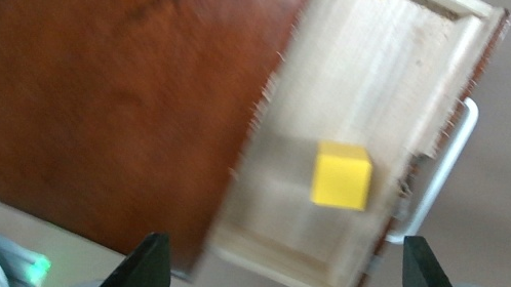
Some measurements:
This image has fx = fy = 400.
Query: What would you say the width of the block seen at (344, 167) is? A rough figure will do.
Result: approximately 5 cm
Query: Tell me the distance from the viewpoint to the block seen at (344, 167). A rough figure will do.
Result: approximately 37 cm
